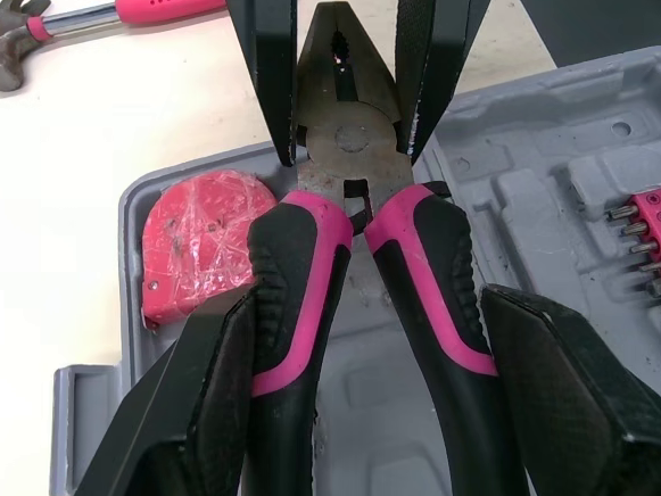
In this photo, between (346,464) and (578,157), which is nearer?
(346,464)

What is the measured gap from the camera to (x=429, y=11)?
90 millimetres

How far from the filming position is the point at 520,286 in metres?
0.160

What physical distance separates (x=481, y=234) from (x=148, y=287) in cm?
12.8

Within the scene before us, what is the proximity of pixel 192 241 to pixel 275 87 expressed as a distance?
0.315 feet

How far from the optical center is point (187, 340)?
7.2cm

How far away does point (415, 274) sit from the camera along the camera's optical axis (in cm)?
8.6

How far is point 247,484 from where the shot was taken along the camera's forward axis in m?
0.077

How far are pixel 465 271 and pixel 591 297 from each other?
0.098 metres

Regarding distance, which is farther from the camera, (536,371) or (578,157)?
(578,157)

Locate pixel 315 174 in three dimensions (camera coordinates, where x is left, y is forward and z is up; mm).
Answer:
(3, 108, 18)

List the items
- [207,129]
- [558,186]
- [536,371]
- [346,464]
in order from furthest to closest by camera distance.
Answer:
[207,129] > [558,186] > [346,464] > [536,371]

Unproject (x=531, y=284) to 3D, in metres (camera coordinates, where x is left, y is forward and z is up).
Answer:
(-0.071, 0.156, -0.013)

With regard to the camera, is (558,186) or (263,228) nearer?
(263,228)

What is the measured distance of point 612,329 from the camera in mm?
153

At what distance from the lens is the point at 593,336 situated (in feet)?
0.224

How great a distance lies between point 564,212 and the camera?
170 mm

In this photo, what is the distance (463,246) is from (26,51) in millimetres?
309

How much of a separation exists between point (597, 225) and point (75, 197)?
0.237m

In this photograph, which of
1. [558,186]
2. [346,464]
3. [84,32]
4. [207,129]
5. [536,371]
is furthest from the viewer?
[84,32]

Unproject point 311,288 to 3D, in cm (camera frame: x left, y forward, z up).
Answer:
(0.4, 8.5, -0.8)

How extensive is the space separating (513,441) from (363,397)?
85 mm

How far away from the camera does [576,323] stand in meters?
0.071
